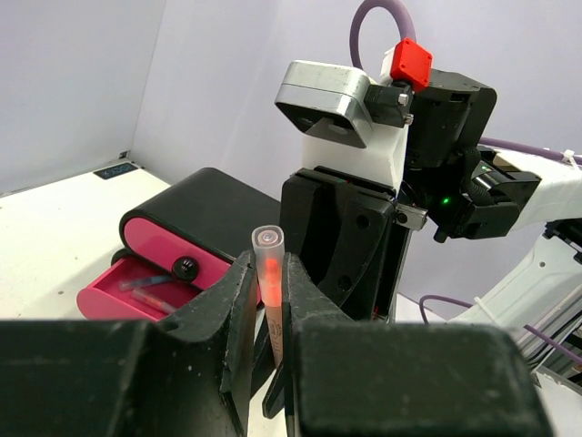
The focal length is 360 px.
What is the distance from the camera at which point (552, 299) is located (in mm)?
439

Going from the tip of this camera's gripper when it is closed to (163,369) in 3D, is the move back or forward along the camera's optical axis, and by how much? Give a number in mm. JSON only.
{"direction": "back", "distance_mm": 104}

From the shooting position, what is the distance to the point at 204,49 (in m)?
0.766

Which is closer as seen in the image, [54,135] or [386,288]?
[386,288]

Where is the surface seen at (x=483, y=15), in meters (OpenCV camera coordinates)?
(0.338, -0.350, 0.598)

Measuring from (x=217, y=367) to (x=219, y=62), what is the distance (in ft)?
2.633

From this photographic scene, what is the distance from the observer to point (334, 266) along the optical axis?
18.7 cm

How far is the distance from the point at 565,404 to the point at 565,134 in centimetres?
56.6

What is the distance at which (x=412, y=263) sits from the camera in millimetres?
815

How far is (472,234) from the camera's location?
0.278m

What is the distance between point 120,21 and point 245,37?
0.787 feet

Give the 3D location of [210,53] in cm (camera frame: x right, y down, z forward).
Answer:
(-15.8, -36.3, 76.5)

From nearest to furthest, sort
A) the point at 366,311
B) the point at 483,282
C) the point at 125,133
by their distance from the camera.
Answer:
the point at 366,311 < the point at 483,282 < the point at 125,133

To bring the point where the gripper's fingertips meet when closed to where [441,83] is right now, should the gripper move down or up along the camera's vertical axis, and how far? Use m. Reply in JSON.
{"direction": "up", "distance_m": 0.102}

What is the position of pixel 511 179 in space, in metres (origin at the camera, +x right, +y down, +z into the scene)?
(0.177, -0.033, 0.276)

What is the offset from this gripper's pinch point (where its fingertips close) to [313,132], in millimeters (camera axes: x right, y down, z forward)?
(21, -65, 44)

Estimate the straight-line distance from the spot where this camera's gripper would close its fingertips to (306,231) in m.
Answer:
0.051

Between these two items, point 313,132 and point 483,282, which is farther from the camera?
point 483,282

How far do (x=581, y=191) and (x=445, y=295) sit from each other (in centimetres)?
53.9

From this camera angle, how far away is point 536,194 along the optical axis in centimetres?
29.3

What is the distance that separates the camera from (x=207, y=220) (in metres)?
0.439

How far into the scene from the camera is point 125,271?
44.5 centimetres

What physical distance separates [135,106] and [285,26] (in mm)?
396

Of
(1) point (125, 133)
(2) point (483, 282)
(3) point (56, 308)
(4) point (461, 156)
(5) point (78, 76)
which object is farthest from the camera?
(1) point (125, 133)

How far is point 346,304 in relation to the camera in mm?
205

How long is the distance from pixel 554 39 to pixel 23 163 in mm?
935
